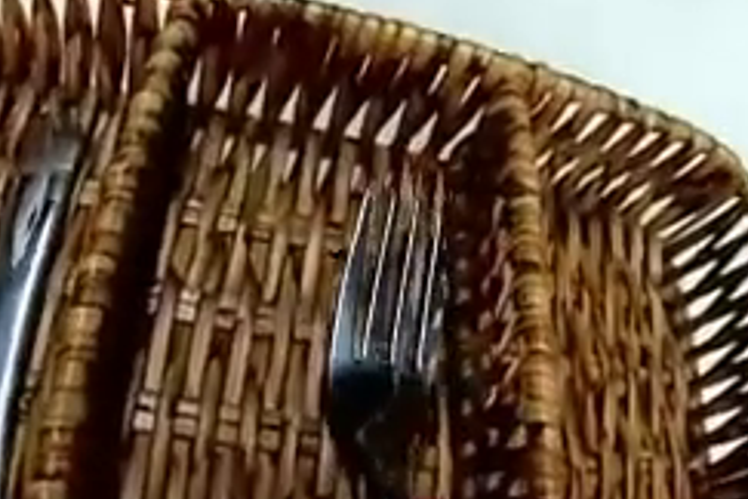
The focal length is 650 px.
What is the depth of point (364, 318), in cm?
15.1
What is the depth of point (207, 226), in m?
0.158
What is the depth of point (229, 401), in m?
0.142
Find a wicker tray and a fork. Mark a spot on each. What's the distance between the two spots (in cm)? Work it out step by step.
Wicker tray: pixel (620, 485), depth ≈ 16.3 cm
Fork: pixel (389, 288), depth ≈ 15.6 cm
Difference across the image ≈ 8.0 cm
Depth difference = 16.3 - 15.6 = 0.7 cm
Total distance = √(difference across the image² + depth difference²) = √(8.0² + 0.7²) = 8.0 cm
